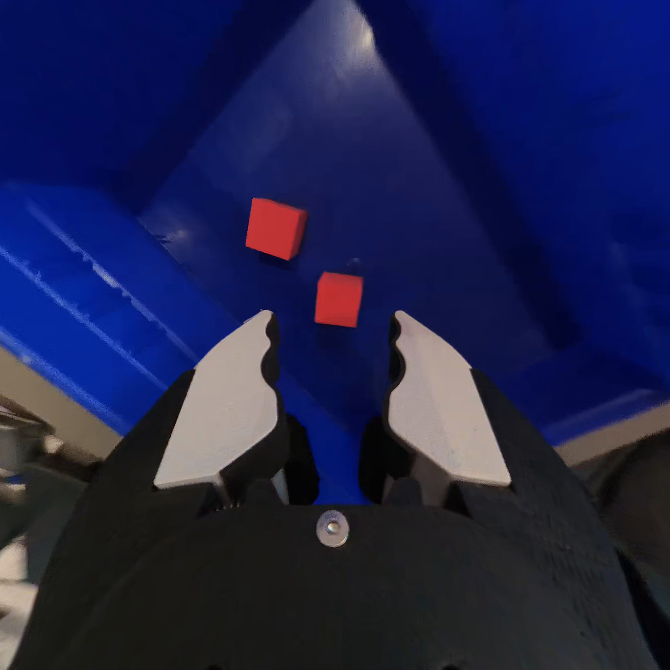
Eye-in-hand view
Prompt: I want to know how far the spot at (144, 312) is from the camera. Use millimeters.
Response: Maybe 156 millimeters.

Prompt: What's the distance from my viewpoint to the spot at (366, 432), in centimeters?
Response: The depth is 24 centimeters.

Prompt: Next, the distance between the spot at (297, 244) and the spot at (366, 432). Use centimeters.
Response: Around 16 centimeters, point to point.

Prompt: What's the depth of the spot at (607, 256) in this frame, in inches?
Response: I'd estimate 5 inches.

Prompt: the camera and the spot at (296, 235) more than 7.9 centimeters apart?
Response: yes

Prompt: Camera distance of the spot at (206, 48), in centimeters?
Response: Somewhere near 14 centimeters.

